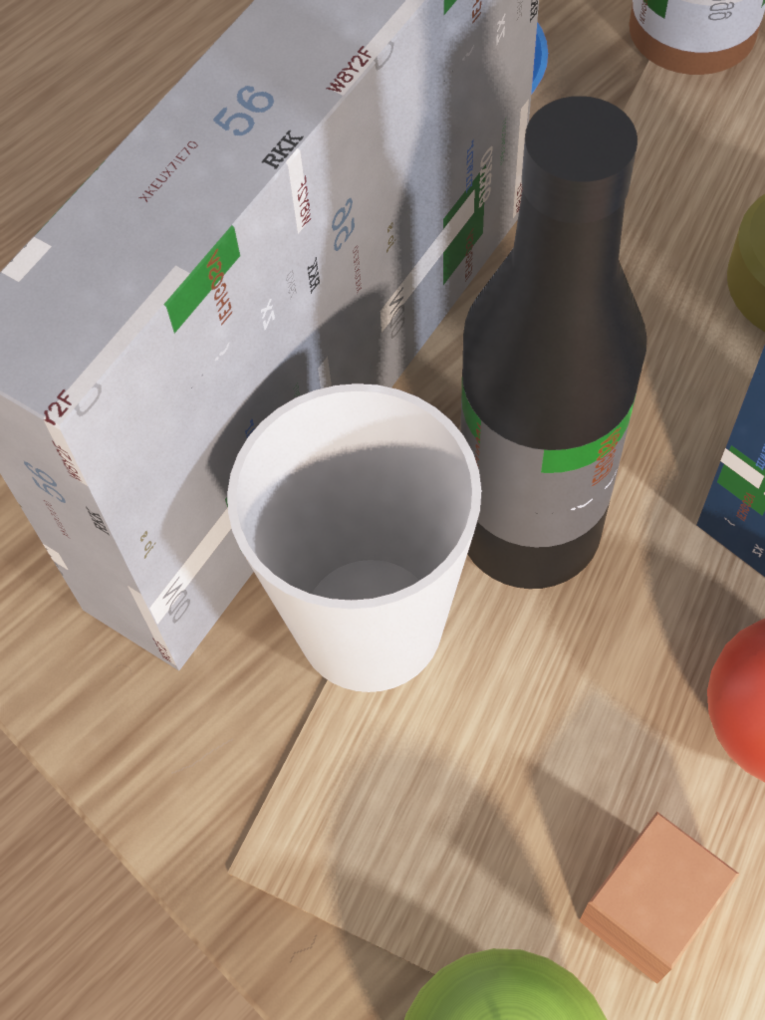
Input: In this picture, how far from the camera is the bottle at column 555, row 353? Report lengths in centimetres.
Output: 41.4 cm, roughly.
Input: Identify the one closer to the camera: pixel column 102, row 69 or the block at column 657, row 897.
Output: The block at column 657, row 897.
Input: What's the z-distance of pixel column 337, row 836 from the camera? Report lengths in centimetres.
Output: Estimated at 51.1 cm.
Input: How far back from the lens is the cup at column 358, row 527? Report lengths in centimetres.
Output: That's 53.7 cm.
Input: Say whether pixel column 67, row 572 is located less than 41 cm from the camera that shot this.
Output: no
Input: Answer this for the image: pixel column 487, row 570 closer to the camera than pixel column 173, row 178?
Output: no
